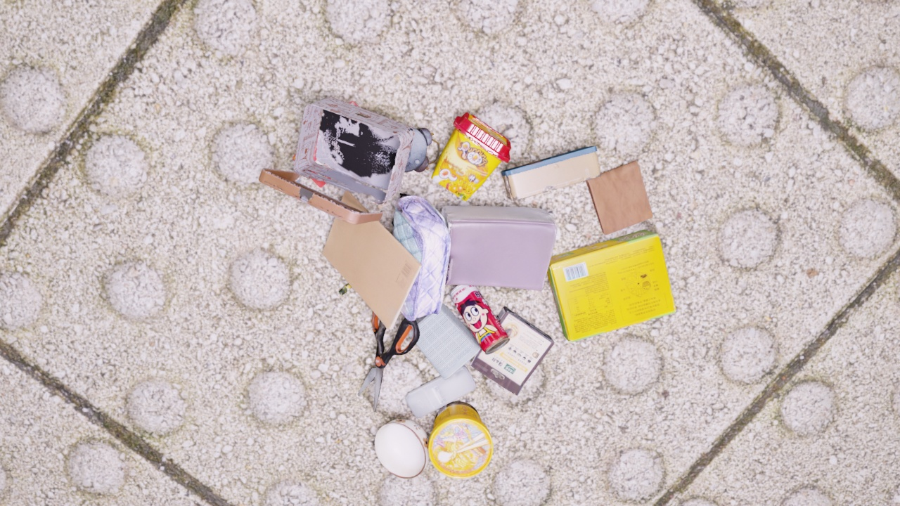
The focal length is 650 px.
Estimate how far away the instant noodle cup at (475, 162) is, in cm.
114.3
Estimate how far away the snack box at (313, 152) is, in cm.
116.6
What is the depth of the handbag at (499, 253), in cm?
116.5
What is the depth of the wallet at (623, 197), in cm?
120.7
